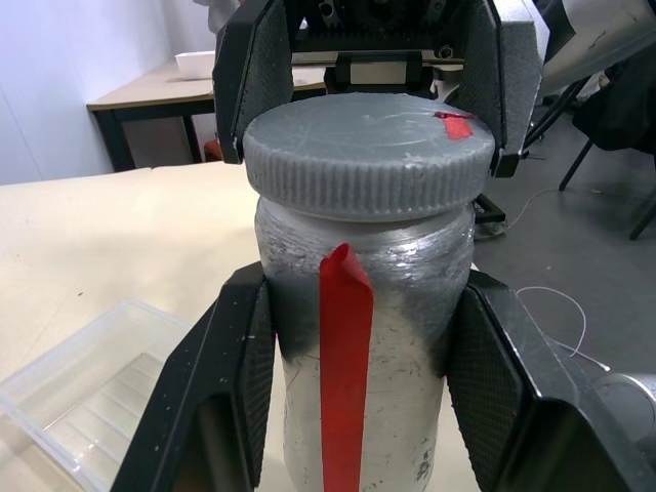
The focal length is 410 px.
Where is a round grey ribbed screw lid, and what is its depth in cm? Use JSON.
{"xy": [367, 158], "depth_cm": 6.1}
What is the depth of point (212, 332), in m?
0.070
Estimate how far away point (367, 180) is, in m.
0.060
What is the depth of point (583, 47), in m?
0.258
